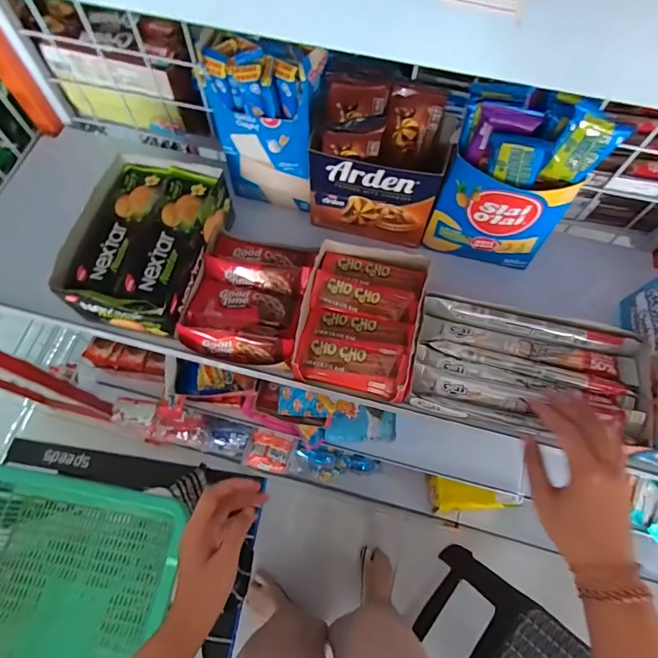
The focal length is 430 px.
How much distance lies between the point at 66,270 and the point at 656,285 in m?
0.625

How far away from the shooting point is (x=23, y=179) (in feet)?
1.951

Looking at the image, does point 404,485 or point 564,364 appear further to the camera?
point 404,485

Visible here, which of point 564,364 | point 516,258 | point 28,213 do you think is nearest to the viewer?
point 564,364

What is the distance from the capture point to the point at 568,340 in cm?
46.6

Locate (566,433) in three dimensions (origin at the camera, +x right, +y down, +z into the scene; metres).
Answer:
(0.203, 0.090, 0.368)

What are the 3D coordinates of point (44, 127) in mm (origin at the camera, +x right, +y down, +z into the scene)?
(-401, -283, 606)

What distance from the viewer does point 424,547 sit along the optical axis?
1.210 m

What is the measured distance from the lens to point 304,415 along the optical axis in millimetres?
765

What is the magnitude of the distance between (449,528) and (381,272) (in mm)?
970

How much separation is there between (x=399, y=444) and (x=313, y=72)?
61.3cm

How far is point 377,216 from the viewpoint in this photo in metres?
0.505

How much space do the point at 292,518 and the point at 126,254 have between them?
4.680 feet

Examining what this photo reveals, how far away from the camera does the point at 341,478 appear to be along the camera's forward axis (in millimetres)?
1137

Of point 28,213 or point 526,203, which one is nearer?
point 526,203

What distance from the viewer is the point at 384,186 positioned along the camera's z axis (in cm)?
45.9

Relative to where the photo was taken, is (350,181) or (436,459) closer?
(350,181)

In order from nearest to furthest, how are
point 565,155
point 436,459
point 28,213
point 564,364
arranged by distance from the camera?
point 565,155
point 564,364
point 28,213
point 436,459

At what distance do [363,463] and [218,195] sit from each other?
2.376ft

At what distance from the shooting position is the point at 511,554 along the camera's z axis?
1.067m

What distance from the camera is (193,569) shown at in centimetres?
38.4

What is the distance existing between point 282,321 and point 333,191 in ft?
0.524

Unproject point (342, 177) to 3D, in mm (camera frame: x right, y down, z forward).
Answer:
(14, -162, 460)
